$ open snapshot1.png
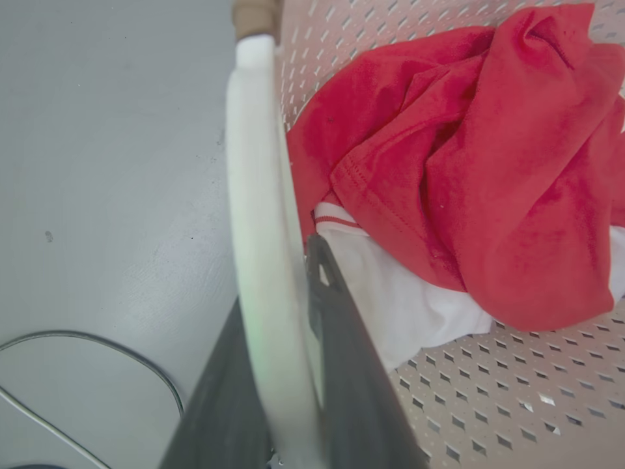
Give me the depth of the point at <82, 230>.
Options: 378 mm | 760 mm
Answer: 378 mm
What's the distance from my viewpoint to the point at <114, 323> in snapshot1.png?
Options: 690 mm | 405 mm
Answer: 405 mm
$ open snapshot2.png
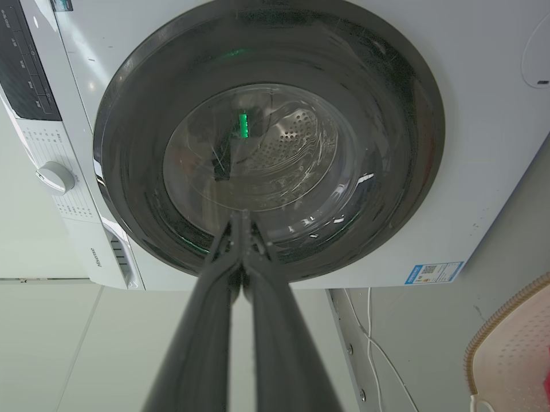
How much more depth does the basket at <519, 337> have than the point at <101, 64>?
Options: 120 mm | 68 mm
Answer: 120 mm
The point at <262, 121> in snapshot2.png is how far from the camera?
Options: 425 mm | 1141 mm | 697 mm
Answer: 425 mm
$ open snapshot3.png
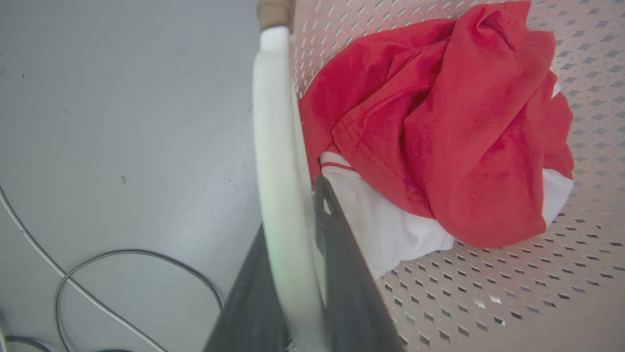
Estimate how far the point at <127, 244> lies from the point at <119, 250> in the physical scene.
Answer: 20 mm.
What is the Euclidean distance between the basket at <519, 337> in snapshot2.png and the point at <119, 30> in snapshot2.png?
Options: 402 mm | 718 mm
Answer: 718 mm
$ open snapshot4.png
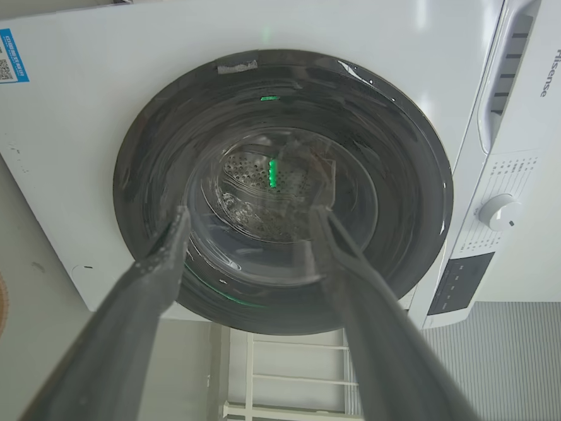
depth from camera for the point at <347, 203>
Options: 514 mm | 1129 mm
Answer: 514 mm
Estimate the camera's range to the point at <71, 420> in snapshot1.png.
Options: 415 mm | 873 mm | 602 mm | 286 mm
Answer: 415 mm
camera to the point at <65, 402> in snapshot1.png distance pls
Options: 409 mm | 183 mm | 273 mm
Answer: 409 mm
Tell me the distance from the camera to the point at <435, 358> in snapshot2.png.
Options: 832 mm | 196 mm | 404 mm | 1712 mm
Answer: 832 mm
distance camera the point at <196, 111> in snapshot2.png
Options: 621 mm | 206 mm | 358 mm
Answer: 358 mm
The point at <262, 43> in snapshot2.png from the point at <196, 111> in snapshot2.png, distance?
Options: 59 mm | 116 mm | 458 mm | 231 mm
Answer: 116 mm
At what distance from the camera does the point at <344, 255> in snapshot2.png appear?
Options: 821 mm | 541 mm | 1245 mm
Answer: 541 mm
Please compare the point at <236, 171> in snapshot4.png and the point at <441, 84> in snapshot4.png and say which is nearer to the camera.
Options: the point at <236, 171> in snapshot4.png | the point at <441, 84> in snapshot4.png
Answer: the point at <441, 84> in snapshot4.png
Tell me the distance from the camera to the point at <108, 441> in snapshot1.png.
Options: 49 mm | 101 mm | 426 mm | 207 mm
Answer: 426 mm
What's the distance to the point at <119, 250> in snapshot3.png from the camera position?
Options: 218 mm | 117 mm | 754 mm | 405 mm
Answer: 405 mm
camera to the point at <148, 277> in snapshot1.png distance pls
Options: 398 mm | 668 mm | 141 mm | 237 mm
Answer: 398 mm
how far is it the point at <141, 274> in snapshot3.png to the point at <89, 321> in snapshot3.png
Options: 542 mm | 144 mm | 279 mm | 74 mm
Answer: 144 mm
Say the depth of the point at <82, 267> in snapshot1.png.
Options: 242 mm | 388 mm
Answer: 388 mm
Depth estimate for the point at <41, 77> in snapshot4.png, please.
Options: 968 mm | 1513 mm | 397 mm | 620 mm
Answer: 397 mm
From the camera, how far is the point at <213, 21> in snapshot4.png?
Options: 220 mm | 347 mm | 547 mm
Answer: 347 mm
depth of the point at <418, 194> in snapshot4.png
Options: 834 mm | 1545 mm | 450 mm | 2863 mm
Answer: 450 mm
